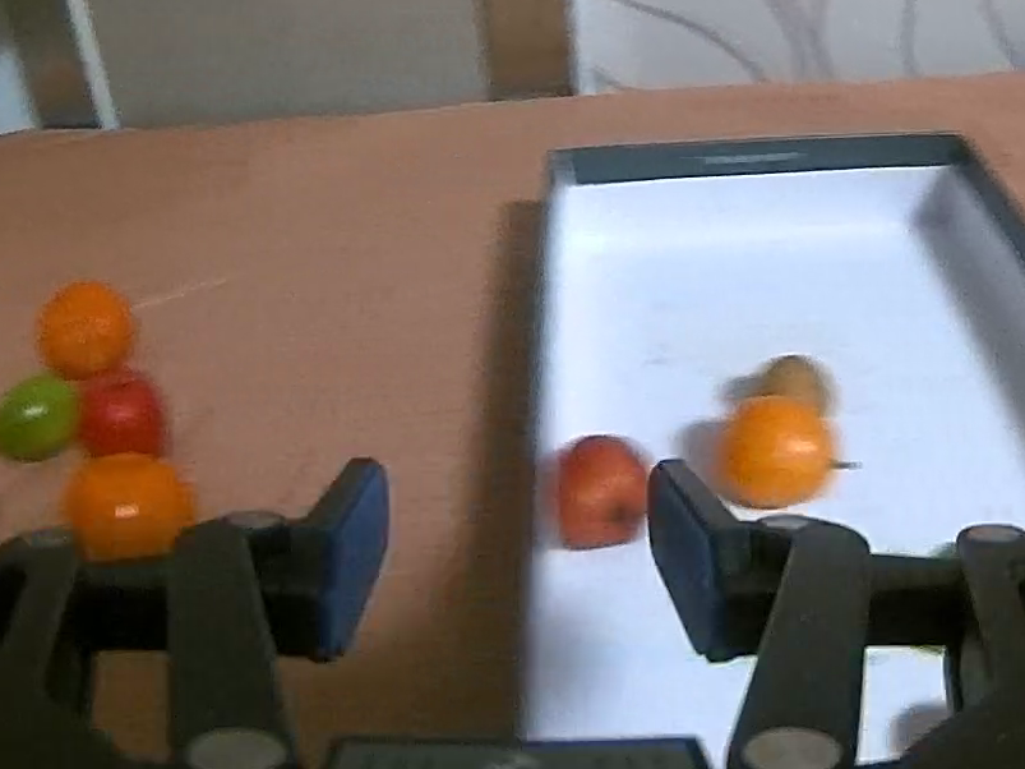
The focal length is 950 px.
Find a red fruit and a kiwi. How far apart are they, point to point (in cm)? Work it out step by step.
Red fruit: pixel (599, 489), depth ≈ 24.4 cm
Kiwi: pixel (797, 378), depth ≈ 27.7 cm
Gap in the image plane ≈ 6.7 cm
Depth gap = 27.7 - 24.4 = 3.3 cm
Straight-line distance = √(gap in the image plane² + depth gap²) = √(6.7² + 3.3²) = 7.5 cm
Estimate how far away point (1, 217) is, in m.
0.476
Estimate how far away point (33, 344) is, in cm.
36.8
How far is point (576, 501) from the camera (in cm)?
24.5
